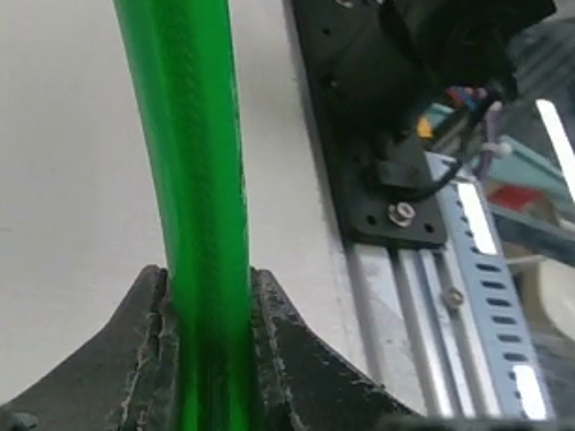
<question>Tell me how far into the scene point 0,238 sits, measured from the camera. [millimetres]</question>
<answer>Estimated at 303 mm.</answer>
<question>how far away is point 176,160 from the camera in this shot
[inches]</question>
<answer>It's roughly 3.6 in from the lens.</answer>
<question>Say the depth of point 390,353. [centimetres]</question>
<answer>37.9 cm, roughly.</answer>
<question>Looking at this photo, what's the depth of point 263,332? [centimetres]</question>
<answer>Maybe 10.7 cm.</answer>
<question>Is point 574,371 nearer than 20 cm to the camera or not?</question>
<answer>no</answer>
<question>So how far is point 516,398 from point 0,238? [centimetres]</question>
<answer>They're about 27.8 cm apart.</answer>
